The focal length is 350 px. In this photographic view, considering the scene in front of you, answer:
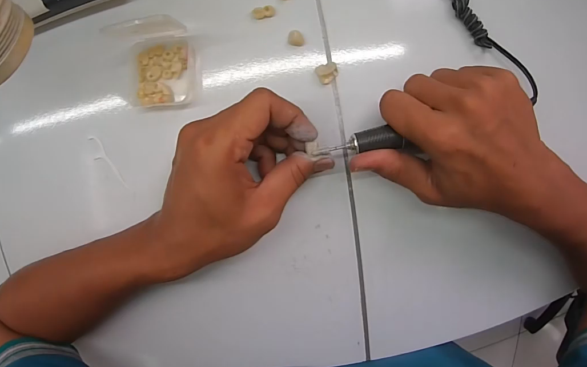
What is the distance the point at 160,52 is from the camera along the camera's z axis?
0.259 metres

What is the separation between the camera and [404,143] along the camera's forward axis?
241 mm

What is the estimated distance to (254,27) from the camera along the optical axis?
25.9 centimetres

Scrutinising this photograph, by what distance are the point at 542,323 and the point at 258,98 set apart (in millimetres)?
1507

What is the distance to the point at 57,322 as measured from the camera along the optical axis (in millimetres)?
249

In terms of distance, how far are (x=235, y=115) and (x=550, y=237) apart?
260mm

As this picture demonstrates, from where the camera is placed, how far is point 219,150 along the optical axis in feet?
0.659

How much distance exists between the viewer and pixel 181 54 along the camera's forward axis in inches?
10.28

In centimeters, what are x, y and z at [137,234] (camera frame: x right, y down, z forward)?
(-12.0, 4.2, 25.2)

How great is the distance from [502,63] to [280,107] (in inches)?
8.20

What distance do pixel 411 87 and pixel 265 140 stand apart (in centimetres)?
11.6

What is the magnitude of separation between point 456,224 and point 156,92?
0.917 ft

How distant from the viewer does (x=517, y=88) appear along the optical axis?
0.205m

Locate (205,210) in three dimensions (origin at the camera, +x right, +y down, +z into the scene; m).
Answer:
(-0.054, 0.017, 0.213)

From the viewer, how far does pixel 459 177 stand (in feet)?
0.700

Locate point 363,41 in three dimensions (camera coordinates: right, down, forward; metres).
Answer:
(0.057, -0.112, 0.260)

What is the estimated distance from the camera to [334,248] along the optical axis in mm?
291
